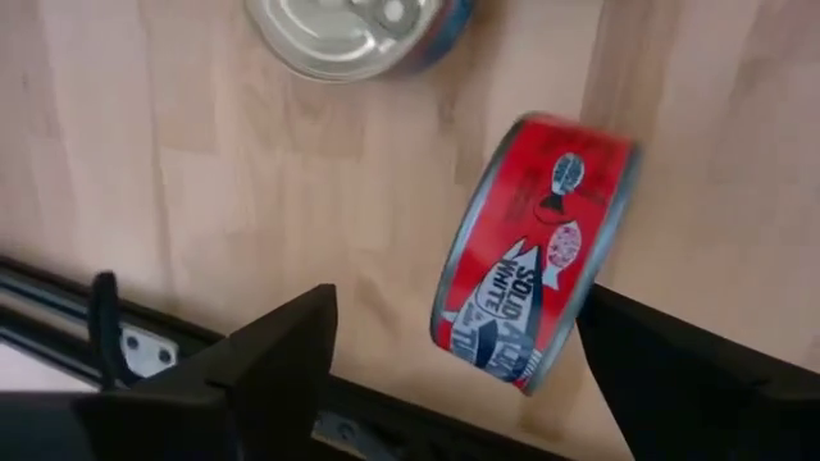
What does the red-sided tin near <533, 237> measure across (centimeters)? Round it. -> 3 cm
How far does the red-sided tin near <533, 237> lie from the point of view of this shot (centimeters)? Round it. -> 10 cm
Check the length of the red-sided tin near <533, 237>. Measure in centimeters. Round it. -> 7 cm
